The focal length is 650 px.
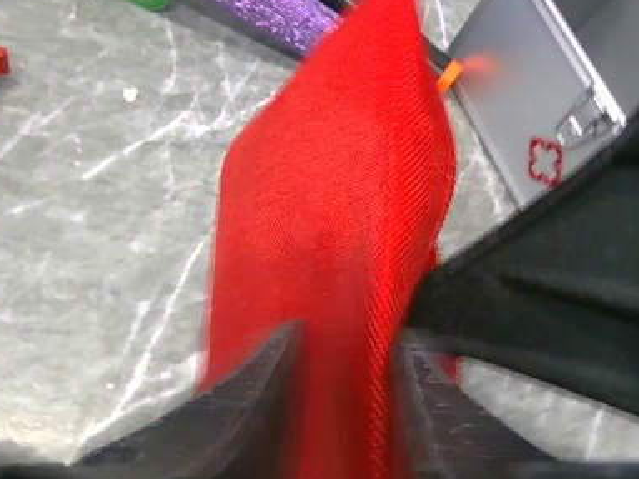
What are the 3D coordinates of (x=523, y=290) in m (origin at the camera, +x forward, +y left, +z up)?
(0.158, -0.051, -0.013)

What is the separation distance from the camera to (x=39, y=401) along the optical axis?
0.340m

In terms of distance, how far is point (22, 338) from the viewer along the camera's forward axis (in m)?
0.351

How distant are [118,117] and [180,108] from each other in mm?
40

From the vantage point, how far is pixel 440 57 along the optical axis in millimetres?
492

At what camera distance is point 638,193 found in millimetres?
141

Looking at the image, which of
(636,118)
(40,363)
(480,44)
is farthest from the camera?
(480,44)

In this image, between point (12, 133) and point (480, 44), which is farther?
point (480, 44)

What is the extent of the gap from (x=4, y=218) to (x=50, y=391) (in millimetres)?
102

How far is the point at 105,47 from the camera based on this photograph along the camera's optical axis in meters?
0.444

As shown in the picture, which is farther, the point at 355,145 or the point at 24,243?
the point at 24,243

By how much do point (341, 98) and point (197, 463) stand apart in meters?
0.115

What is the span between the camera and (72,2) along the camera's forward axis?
1.481ft

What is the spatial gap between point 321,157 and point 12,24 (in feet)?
1.120

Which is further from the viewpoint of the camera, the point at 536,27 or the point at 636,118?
the point at 536,27

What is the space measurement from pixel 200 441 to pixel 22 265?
1.051ft

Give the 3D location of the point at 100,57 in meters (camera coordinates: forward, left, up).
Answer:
(0.439, 0.141, 0.118)

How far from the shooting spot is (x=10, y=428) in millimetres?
331

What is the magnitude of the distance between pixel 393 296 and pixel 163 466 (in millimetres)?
91

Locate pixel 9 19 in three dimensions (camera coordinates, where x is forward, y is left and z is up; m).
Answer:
(0.432, 0.196, 0.139)

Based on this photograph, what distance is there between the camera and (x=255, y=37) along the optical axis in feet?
1.594

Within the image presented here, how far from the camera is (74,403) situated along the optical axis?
13.53 inches

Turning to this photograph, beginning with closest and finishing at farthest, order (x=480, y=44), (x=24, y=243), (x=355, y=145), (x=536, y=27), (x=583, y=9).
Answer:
(x=355, y=145), (x=24, y=243), (x=536, y=27), (x=480, y=44), (x=583, y=9)
